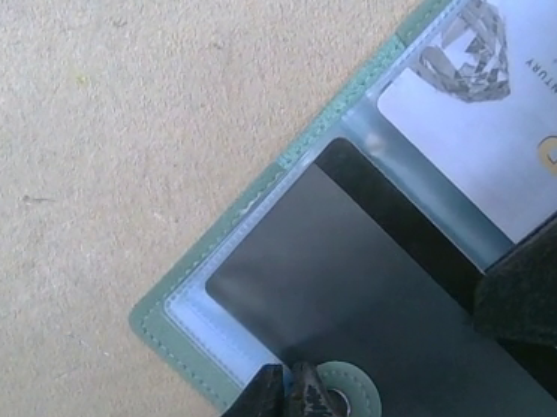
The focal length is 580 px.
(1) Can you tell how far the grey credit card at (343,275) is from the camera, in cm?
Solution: 14.9
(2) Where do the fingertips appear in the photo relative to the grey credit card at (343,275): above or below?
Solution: below
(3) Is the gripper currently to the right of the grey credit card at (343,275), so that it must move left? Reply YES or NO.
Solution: NO
